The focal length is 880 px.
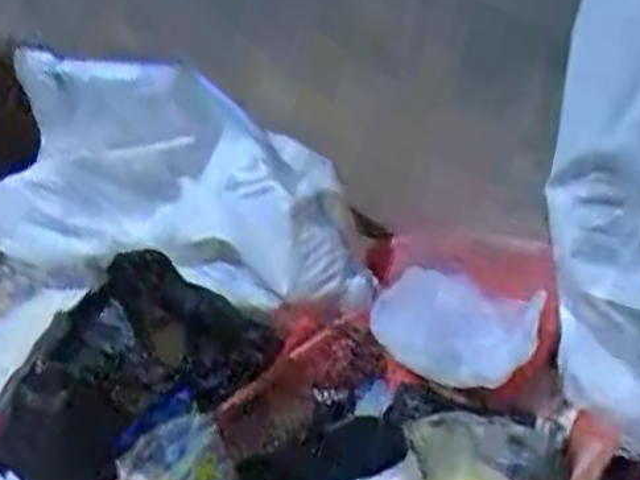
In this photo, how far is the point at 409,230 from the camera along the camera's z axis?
3.898 ft

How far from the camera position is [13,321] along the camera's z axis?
1.603m

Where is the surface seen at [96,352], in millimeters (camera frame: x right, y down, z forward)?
(-258, 131, 1021)

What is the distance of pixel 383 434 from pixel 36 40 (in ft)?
2.649

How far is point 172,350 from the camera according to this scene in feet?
3.210

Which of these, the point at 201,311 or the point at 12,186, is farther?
the point at 12,186

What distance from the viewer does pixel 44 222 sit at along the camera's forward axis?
4.249 feet

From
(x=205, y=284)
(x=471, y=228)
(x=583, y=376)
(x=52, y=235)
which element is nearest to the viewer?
(x=583, y=376)

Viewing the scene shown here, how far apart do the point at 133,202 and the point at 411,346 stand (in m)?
0.460

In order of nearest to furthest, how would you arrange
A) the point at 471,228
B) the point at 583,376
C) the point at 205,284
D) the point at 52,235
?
the point at 583,376
the point at 471,228
the point at 205,284
the point at 52,235

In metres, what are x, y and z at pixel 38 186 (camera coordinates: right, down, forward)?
(-0.415, -0.079, 1.300)

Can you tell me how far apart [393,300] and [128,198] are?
425mm

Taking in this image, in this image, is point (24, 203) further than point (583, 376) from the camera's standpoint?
Yes

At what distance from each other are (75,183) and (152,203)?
0.373 feet

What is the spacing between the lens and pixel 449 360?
1082 mm

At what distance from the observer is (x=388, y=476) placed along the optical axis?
836 mm

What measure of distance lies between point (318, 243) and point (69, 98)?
493 millimetres

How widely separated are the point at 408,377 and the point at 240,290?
26.9 centimetres

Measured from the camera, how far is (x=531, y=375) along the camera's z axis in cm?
98.3

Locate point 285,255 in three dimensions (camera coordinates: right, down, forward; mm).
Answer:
(-44, 19, 1123)

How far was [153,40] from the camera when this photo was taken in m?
1.266

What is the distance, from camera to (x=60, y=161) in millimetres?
1332
